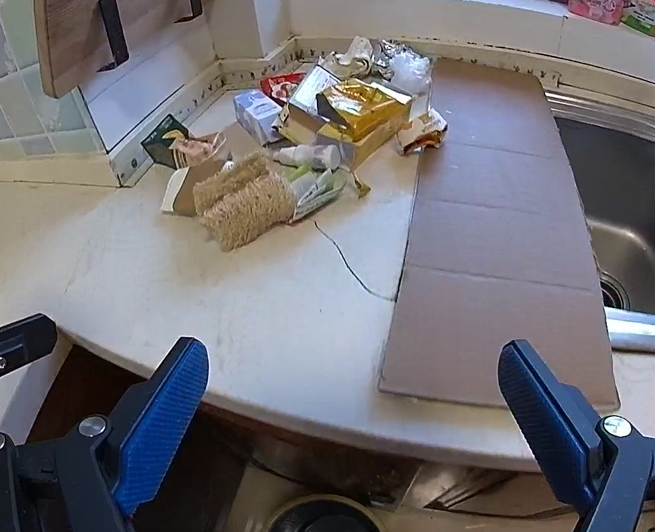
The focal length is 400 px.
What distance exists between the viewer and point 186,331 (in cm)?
28.4

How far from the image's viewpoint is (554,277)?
0.271 metres

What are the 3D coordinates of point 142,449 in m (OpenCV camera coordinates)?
(-0.041, 0.041, 0.076)

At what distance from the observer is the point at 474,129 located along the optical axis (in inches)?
15.83

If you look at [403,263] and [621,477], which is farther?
[403,263]

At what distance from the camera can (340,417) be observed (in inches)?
9.20

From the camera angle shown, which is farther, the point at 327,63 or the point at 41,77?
the point at 327,63

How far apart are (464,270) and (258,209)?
0.540 ft

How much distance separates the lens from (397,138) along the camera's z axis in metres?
0.377

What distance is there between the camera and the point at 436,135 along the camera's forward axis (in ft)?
1.219

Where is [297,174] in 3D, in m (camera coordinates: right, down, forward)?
(-0.029, -0.087, 0.379)

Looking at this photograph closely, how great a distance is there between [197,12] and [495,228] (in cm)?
42.2

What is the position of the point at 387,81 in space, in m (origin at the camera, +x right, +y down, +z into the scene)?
(0.082, -0.252, 0.508)

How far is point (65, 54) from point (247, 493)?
938mm

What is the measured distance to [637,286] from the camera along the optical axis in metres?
0.480

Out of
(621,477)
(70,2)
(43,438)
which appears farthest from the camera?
(43,438)

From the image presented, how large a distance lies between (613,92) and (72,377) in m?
0.808

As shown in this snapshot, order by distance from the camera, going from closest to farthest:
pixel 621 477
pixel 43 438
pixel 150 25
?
1. pixel 621 477
2. pixel 43 438
3. pixel 150 25

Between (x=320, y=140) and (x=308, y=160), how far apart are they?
0.077 ft

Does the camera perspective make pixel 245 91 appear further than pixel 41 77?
Yes

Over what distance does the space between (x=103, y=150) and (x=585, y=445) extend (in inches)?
18.78

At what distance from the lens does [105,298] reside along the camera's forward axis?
310 millimetres

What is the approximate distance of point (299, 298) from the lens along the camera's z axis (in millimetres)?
294
